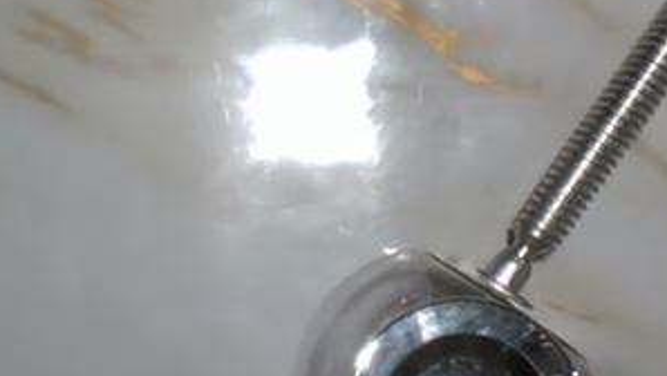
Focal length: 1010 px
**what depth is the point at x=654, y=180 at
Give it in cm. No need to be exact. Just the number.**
30

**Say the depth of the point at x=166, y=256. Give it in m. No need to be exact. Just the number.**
0.30

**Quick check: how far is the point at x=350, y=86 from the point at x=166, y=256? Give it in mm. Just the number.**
76

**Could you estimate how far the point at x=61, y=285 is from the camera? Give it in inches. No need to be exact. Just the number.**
12

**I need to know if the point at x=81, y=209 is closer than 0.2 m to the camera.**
No

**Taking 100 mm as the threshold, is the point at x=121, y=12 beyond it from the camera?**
Yes

